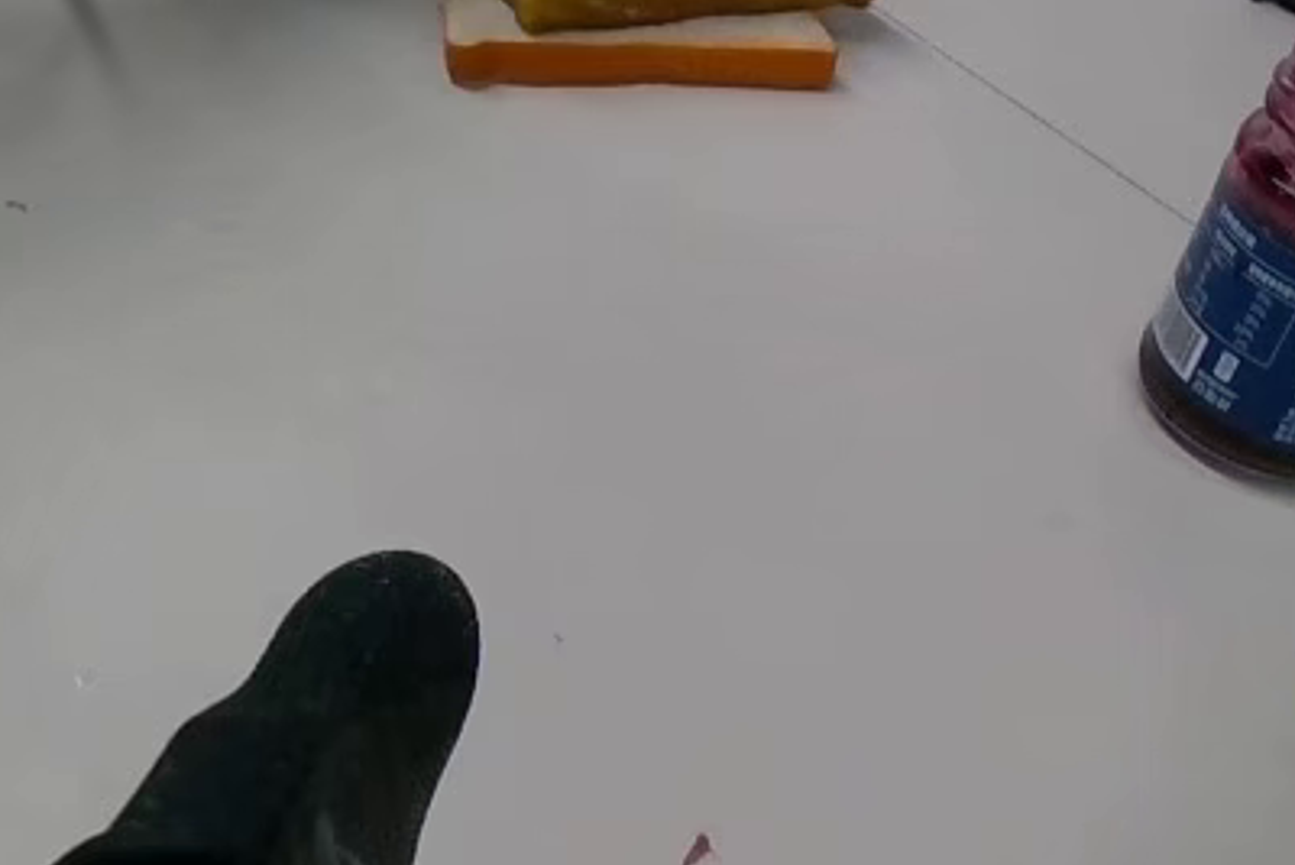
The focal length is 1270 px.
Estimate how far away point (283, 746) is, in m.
0.074
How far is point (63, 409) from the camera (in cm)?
23.6
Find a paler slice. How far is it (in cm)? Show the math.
Pixel: (642, 53)
Edges: (442, 8), (815, 90)
Apparent size = √((815 − 442)² + (90 − 8)²) = 382 px
Real size ≈ 10.7 cm
Depth = focal length × real size ÷ apparent size = 1270 × 10.7 ÷ 382 = 35.6 cm
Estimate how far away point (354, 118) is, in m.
0.323
